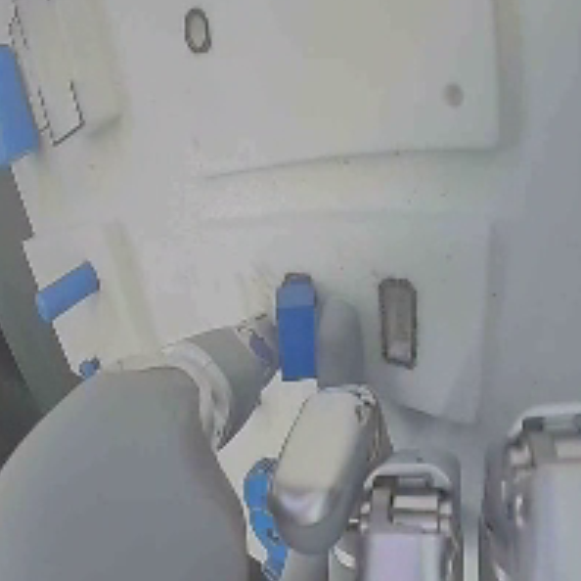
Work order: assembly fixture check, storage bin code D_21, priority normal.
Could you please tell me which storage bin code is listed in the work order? The storage bin code listed is D_21.
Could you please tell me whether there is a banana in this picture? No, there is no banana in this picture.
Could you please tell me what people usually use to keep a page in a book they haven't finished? A bookmark
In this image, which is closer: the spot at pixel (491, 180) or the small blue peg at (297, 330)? spot at pixel (491, 180)
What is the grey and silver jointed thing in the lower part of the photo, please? A robotic hand
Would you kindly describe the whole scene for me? A grey and silver robotic hand reaches over a pale, moulded surface with slots in it. Several blue pieces are visible, including one upright between the fingers and others near the left side. Part of the left edge of the view is dark.
